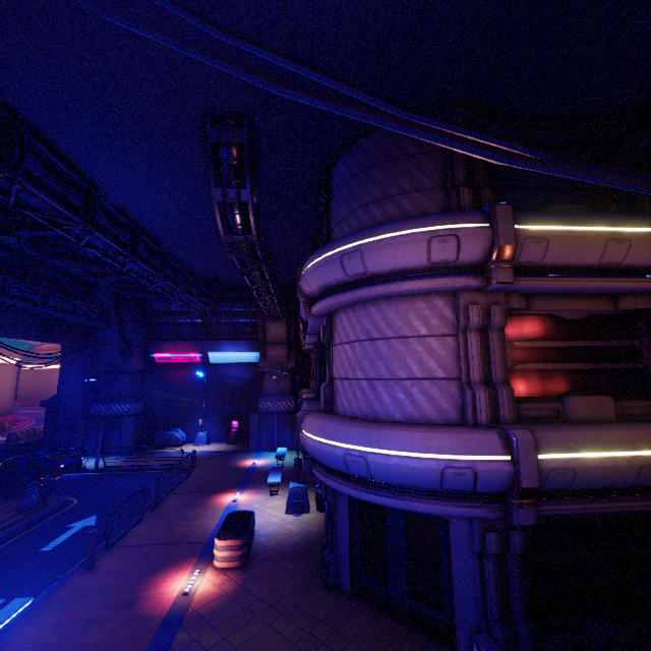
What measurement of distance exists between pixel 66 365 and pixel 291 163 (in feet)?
92.1

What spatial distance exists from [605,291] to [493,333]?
2.98 m

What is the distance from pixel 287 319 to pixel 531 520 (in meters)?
21.7

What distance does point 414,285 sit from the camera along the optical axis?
7.27m

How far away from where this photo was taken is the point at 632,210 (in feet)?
27.6

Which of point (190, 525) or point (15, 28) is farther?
point (190, 525)

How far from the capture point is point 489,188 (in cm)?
777

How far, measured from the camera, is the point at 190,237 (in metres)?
16.3

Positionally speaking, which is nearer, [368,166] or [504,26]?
[504,26]

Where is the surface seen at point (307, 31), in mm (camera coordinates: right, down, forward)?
(-359, -5933, 6559)

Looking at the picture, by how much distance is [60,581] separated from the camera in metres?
9.44

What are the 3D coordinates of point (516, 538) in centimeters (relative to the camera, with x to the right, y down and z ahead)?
(387, 433, 661)

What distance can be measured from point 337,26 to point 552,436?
9.21m

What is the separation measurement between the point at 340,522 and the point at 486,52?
12.0 m

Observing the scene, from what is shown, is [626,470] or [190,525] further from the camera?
[190,525]

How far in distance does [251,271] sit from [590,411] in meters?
11.6

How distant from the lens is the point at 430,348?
761cm

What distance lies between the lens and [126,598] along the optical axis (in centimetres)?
866

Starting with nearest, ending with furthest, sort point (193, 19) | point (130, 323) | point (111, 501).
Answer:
1. point (193, 19)
2. point (111, 501)
3. point (130, 323)

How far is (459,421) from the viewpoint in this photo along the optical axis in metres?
7.25

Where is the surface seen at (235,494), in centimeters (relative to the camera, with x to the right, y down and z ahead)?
(-442, 832, 1598)

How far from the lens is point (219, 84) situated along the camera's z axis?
775cm

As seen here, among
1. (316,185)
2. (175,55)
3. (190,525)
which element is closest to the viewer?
(175,55)
